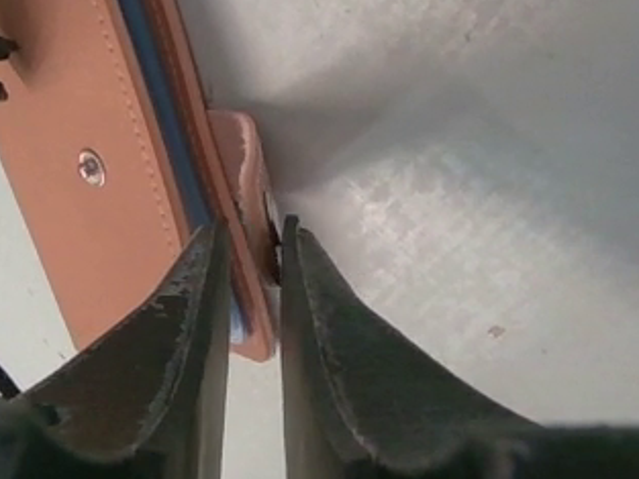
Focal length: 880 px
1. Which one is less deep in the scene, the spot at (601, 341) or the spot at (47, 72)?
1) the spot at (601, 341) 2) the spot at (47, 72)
1
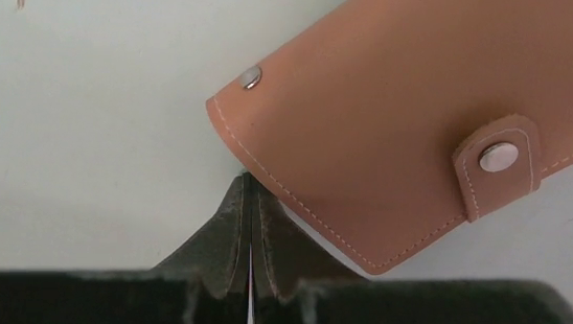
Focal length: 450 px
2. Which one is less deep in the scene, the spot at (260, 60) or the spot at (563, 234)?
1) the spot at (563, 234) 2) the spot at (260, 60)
2
